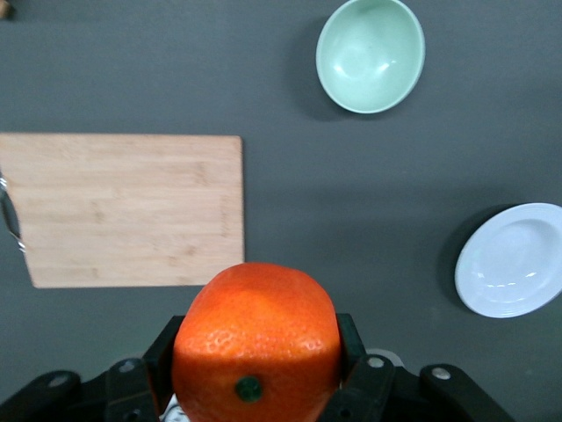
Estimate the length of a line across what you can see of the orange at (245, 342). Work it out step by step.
Actual size ≈ 6.1 cm
Edges: (175, 342), (339, 342)
Apparent size = 339 - 175 = 164 px
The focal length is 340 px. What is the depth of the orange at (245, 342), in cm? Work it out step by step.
Depth = focal length · actual size / apparent size = 340 · 6.1 / 164 = 12.6 cm
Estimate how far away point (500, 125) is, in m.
0.52
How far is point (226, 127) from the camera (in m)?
0.48
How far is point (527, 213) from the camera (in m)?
0.54
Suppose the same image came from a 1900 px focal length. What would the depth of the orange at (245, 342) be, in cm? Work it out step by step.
Depth = focal length · actual size / apparent size = 1900 · 6.1 / 164 = 70.7 cm
